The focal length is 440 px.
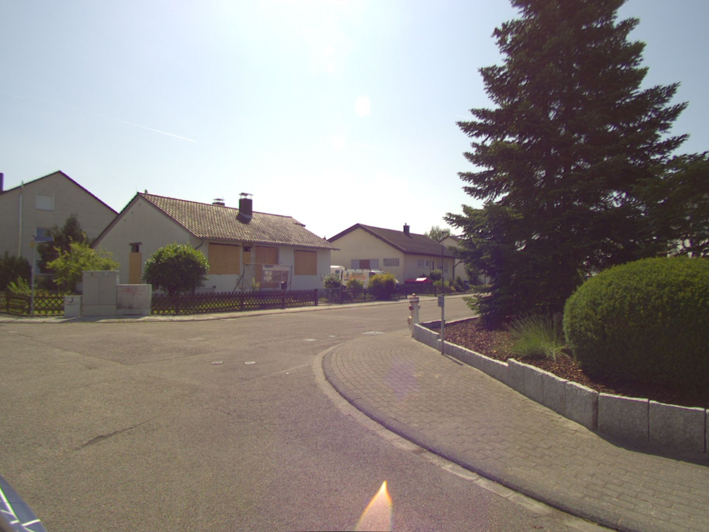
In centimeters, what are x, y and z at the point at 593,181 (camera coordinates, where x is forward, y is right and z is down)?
(926, 495, -171)

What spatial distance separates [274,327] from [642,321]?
9.83 meters

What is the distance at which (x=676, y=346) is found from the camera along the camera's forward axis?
4.77 meters

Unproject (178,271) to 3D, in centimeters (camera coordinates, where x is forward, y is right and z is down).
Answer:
(1926, -774, 24)

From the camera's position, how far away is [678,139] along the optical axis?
987 centimetres

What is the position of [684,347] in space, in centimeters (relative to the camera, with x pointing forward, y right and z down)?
(471, 346, 83)

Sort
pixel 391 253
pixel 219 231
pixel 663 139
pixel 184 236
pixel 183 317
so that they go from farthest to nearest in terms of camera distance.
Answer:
pixel 391 253 → pixel 219 231 → pixel 184 236 → pixel 183 317 → pixel 663 139

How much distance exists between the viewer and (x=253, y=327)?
1285 cm

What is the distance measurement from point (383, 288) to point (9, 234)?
30.0 m

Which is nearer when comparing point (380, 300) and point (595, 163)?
point (595, 163)

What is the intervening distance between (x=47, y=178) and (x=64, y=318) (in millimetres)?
27813

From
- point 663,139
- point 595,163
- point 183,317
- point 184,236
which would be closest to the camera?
point 663,139

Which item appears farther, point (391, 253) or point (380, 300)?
point (391, 253)

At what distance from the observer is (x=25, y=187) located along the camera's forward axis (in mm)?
35347

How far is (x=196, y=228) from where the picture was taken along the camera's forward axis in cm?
2290

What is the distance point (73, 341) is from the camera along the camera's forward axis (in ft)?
32.2

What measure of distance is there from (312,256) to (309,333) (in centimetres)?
1880

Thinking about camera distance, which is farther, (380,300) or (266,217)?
(266,217)

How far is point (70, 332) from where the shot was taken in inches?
448

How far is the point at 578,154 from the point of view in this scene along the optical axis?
34.3 feet

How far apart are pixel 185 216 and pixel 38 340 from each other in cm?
1541

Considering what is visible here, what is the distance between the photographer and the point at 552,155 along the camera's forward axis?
11.7 meters

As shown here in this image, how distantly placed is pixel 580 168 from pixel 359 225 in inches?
1309
